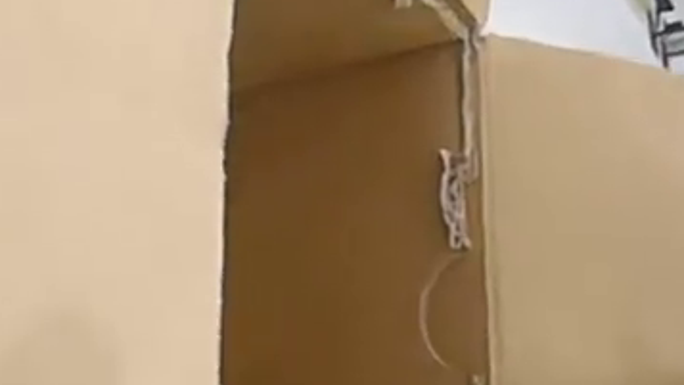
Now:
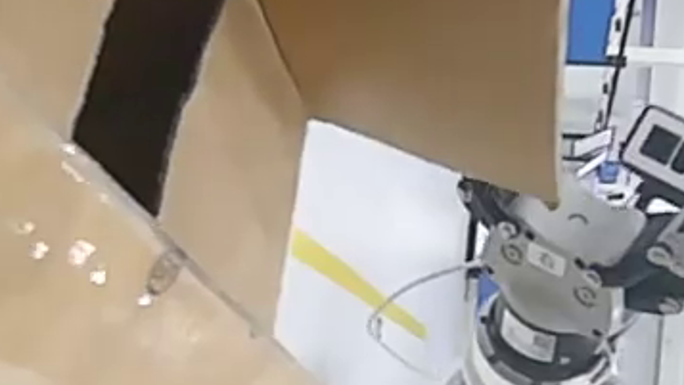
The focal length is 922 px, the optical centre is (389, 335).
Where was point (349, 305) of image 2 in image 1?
hidden
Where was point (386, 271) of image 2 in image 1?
hidden
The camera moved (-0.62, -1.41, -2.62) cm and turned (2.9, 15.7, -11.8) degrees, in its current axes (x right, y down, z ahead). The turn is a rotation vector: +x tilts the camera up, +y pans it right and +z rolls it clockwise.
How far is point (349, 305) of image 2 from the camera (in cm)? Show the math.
Match in image 1: hidden, so can't triangulate
Estimated depth ≈ 385.2 cm
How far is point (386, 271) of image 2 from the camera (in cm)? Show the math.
Match in image 1: hidden, so can't triangulate
Estimated depth ≈ 446.4 cm
